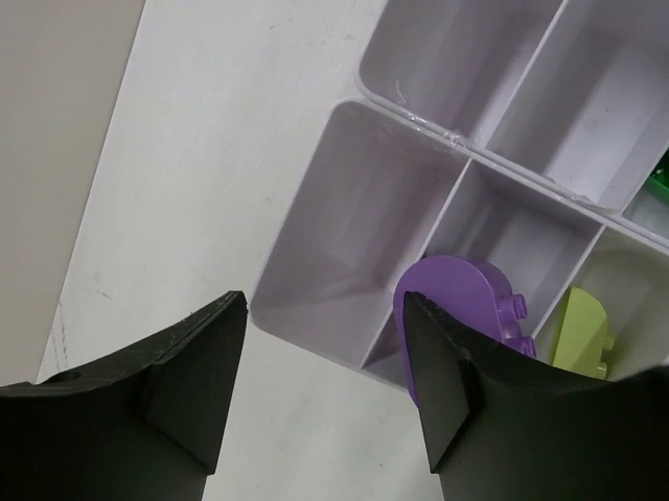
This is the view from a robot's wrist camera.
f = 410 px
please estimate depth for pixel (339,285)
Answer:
About 22.4 cm
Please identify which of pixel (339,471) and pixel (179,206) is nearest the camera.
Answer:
Pixel (339,471)
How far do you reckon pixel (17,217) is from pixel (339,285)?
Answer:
About 32.6 cm
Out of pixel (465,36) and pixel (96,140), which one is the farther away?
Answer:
Pixel (96,140)
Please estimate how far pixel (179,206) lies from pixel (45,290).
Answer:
About 19.9 cm
